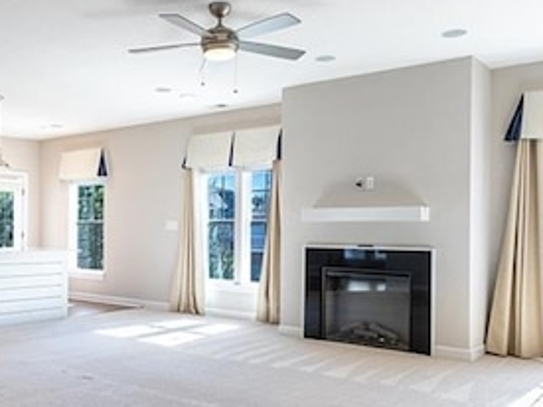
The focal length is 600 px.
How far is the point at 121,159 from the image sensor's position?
9456 mm

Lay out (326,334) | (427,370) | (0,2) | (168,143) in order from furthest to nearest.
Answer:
(168,143) > (326,334) > (427,370) > (0,2)

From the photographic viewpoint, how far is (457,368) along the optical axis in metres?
5.60

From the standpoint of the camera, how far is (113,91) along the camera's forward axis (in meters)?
7.08

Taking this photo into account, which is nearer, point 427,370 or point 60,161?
point 427,370

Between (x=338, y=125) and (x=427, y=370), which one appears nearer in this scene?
(x=427, y=370)

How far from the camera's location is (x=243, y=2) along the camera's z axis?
14.6 feet

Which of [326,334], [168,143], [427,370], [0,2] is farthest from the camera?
[168,143]

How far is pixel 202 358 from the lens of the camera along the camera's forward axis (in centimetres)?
550

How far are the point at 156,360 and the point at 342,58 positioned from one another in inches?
133

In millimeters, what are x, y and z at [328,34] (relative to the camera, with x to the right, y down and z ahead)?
(444, -1417, 5284)

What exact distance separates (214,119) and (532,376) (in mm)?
5123

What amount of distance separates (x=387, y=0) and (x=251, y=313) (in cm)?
473

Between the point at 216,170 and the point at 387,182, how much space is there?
9.36 ft

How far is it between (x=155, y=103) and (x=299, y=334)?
11.5ft

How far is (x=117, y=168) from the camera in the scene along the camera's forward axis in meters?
9.50

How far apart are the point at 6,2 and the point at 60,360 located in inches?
120

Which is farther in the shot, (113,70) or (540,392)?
(113,70)

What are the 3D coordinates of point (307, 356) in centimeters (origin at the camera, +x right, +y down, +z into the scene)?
(31, 149, 583)

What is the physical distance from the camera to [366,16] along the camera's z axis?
16.1 feet

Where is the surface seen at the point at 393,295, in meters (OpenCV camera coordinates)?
(1.22, 0.96, 6.40)

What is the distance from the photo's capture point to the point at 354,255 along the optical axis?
6642 millimetres

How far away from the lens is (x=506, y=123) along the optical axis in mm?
6469
